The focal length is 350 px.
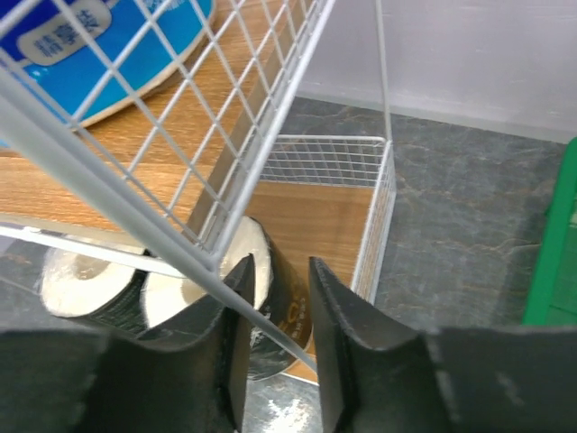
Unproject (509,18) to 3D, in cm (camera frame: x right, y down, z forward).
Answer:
(19.3, -17.2, 30.2)

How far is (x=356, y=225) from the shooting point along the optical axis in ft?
1.129

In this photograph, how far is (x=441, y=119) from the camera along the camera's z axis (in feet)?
1.290

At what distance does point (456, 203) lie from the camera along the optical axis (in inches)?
13.24

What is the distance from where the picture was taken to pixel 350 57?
1.346ft

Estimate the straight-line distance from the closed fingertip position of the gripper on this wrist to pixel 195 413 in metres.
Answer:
0.096

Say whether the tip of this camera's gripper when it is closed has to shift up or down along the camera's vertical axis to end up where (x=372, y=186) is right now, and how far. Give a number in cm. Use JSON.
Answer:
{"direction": "up", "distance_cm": 5.4}

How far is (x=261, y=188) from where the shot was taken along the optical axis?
0.410 meters

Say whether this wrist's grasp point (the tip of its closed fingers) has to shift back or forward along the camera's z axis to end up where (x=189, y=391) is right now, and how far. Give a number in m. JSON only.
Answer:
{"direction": "back", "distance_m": 0.098}

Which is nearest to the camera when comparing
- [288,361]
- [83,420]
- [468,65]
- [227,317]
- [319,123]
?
[83,420]

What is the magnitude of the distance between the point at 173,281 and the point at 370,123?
29.8 centimetres

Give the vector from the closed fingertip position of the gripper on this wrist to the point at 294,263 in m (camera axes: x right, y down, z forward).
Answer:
(0.009, 0.024, 0.193)

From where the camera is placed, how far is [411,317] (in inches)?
11.64

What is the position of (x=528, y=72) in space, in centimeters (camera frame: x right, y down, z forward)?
(22.9, -13.7, 33.0)

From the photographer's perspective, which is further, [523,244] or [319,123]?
[319,123]

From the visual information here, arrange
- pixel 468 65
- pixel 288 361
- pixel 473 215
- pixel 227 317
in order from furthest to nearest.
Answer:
pixel 468 65, pixel 473 215, pixel 288 361, pixel 227 317

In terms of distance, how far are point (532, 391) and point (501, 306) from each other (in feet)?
0.972

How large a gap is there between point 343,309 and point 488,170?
320mm

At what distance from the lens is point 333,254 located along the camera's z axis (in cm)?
33.5

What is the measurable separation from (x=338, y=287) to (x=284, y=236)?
0.254m

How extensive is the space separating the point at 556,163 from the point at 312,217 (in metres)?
0.235

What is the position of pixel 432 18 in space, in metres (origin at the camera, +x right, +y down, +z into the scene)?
(0.140, -0.191, 0.335)

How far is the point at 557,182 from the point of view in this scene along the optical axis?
0.257 meters

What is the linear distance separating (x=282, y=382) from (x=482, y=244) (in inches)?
8.33

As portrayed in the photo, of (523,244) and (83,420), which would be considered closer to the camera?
(83,420)

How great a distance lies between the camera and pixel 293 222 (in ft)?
1.208

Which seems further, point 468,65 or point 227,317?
point 468,65
